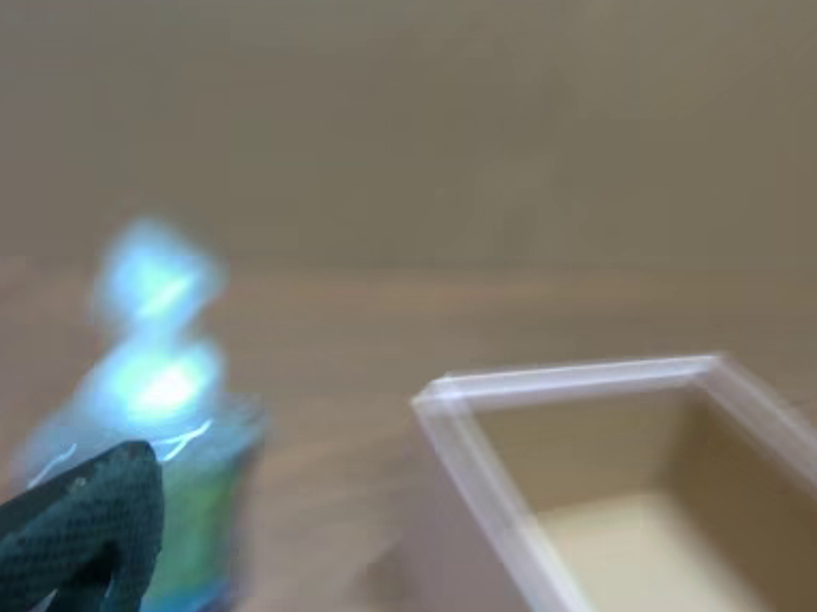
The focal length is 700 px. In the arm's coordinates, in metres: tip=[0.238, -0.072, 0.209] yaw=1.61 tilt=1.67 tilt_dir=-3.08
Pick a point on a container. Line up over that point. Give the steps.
Container: pixel (566, 389)
Going straight down, the gripper lands: below the picture
Gap right in the picture ≈ 0.065 m
Gap up in the picture ≈ 0.237 m
Picture right, in the arm's axes = (cos(yaw), sin(yaw)) = (cos(1.61), sin(1.61)) = (-0.039, 0.999)
Picture up, in the arm's axes = (-sin(yaw), cos(yaw)) = (-0.999, -0.039)
Move = gap right * picture right + gap up * picture up = 0.065 * (-0.039, 0.999) + 0.237 * (-0.999, -0.039) = (-0.239, 0.056) m
Goal = tip + move = (0.238, -0.072) + (-0.239, 0.056) = (-0.001, -0.016) m
Length of the move = sqrt((-0.239)^2 + 0.056^2) = 0.245 m
Lined up before moving (within 0.02 m)? 0.245 >= 0.02, so no
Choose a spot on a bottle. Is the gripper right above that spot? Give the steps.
Bottle: pixel (141, 378)
Going straight down, the gripper lands: below the picture
Gap right in the picture ≈ -0.106 m
Gap up in the picture ≈ 0.130 m
Picture right, in the arm's axes = (cos(yaw), sin(yaw)) = (cos(1.61), sin(1.61)) = (-0.039, 0.999)
Picture up, in the arm's axes = (-sin(yaw), cos(yaw)) = (-0.999, -0.039)
Move = gap right * picture right + gap up * picture up = -0.106 * (-0.039, 0.999) + 0.130 * (-0.999, -0.039) = (-0.126, -0.111) m
Goal = tip + move = (0.238, -0.072) + (-0.126, -0.111) = (0.112, -0.183) m
Length of the move = sqrt((-0.126)^2 + (-0.111)^2) = 0.168 m
Lined up (within 0.02 m)? 0.168 >= 0.02, so no
